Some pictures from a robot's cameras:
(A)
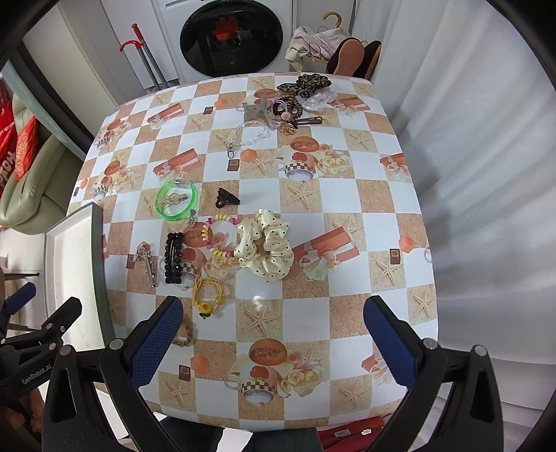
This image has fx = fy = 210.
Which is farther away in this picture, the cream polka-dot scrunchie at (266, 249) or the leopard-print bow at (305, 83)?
The leopard-print bow.

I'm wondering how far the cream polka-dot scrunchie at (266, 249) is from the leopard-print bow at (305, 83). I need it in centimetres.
36.9 cm.

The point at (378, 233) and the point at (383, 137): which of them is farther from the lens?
The point at (383, 137).

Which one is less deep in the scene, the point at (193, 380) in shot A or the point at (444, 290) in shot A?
The point at (193, 380) in shot A.

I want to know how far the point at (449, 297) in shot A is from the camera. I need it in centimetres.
42.2 cm.

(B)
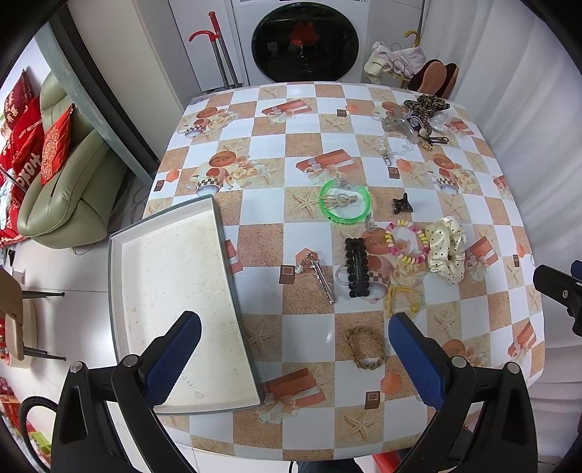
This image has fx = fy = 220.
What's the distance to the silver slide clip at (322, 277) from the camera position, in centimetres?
28.7 cm.

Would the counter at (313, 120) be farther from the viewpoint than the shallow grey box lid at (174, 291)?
Yes.

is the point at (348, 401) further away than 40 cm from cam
No.

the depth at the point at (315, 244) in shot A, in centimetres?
31.5 cm.

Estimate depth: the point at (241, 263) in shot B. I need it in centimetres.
30.8 cm.

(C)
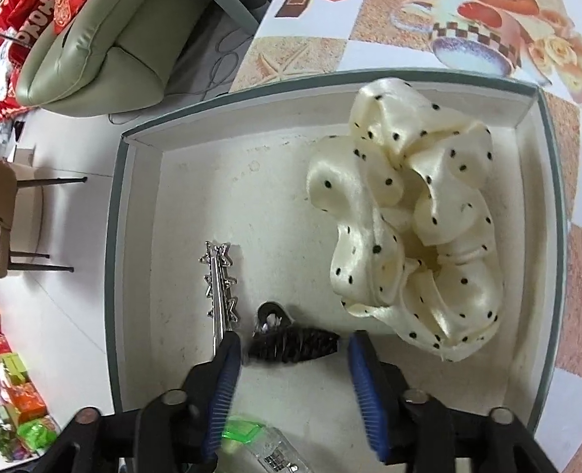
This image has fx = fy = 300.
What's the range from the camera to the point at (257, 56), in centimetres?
16.6 cm.

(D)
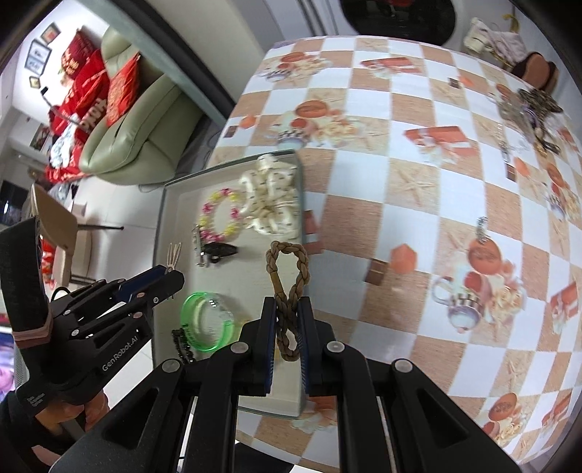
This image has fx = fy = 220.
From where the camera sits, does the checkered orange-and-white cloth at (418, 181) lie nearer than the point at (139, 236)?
Yes.

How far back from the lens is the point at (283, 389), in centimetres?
21.9 cm.

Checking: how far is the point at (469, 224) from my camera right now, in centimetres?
18.8 cm.

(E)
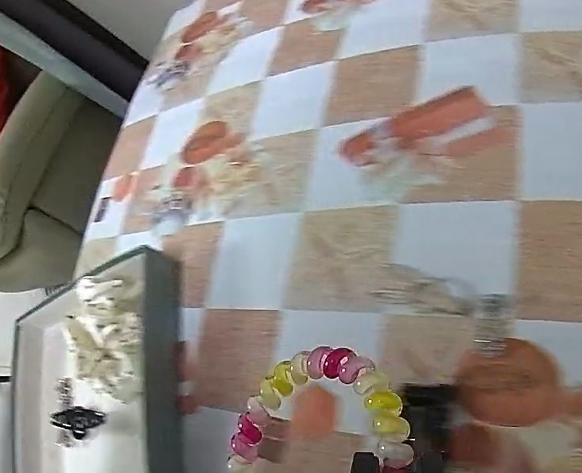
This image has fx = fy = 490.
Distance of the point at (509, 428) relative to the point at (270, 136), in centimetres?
25.9 cm.

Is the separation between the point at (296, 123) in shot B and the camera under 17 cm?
No.

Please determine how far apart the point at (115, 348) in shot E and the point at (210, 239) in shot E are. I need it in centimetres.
10.2 cm.

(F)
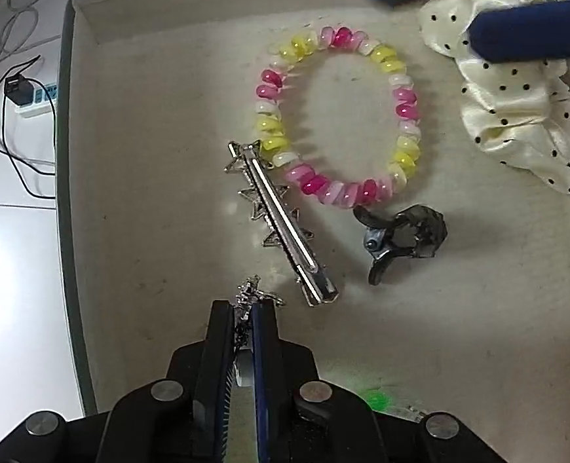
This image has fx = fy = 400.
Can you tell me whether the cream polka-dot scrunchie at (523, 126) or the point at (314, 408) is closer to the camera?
The point at (314, 408).

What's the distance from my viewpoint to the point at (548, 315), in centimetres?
14.6 cm.

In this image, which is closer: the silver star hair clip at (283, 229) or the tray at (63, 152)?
The tray.

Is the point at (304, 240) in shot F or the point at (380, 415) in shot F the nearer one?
The point at (380, 415) in shot F.

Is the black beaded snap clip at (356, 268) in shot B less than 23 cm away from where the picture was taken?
No.

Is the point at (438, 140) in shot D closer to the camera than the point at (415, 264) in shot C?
No.

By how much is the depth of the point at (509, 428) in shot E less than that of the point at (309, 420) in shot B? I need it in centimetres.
3.3 cm.

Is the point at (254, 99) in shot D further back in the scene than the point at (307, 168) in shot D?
Yes.

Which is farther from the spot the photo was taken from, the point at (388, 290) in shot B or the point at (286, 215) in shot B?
The point at (286, 215) in shot B.

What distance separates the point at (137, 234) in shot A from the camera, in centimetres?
32.8 cm.

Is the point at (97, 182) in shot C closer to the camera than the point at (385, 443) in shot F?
No.

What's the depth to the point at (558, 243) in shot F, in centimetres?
15.1 cm.

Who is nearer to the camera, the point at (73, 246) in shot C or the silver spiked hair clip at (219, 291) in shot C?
The silver spiked hair clip at (219, 291) in shot C.

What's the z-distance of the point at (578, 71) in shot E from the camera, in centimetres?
24.4 cm.

